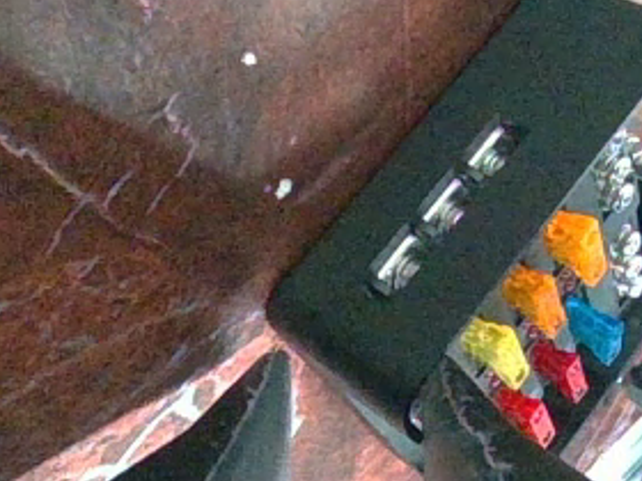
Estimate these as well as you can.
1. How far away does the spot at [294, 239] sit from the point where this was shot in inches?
6.0 inches
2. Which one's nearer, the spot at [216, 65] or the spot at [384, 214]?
the spot at [216, 65]
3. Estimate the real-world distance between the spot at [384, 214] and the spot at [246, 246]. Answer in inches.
1.0 inches
